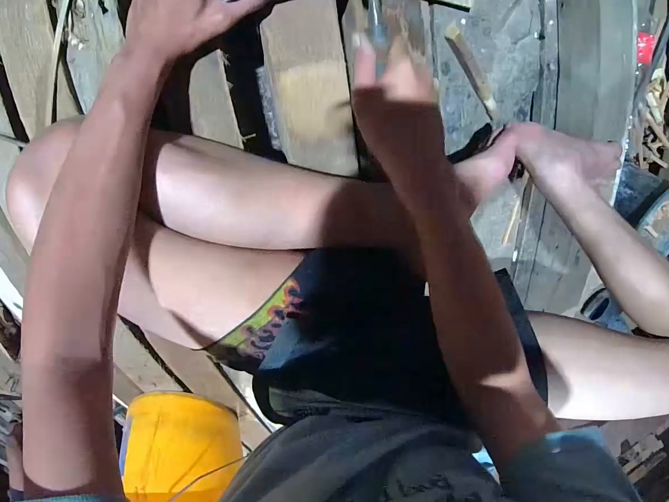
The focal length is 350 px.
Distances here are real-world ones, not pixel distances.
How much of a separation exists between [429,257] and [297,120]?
0.182 m

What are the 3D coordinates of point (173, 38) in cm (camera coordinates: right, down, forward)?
(-12.6, -16.3, 21.5)

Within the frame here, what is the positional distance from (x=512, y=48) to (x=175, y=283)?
21.10 inches

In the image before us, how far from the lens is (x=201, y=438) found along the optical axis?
0.475 metres

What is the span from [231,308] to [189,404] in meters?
0.332

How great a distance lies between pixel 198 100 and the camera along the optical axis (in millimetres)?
291

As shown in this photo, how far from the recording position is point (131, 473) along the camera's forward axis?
0.405 meters

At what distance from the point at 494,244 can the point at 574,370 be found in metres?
0.355

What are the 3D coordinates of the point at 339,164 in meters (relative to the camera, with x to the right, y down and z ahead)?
(0.005, -0.092, 0.372)

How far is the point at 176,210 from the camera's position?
10.38 inches

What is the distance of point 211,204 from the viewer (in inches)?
10.75

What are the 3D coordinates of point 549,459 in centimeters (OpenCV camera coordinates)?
(16.0, 15.9, 19.4)

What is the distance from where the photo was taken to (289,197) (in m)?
0.306

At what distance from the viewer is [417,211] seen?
0.274 metres

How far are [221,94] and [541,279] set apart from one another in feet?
2.359

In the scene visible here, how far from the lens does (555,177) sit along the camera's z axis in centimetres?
37.9

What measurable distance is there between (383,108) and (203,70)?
16.8cm

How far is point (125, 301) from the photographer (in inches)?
9.35
